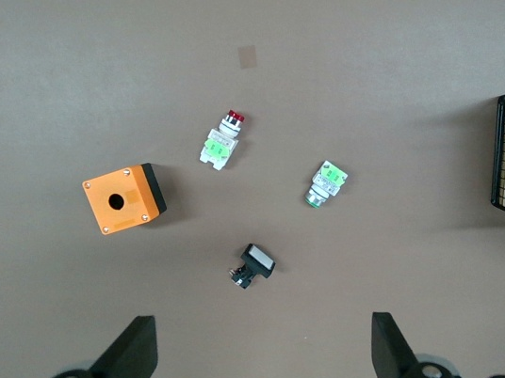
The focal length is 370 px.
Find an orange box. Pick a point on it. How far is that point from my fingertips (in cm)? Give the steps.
Where the fingertips would meet: pixel (266, 322), depth ≈ 16.4 cm
Orange box: pixel (126, 199), depth ≈ 48.2 cm
Forward = object depth − fingertip depth = 48.2 − 16.4 = 31.8 cm
Right of the fingertips ≈ -20.5 cm
Down from the fingertips ≈ -4.2 cm
Total distance = √(forward² + right² + down²) = √(31.8² + (-20.5)² + (-4.2)²) = 38.1 cm
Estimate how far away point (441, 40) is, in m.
0.495
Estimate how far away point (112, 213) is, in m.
0.487
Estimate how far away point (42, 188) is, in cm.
54.9
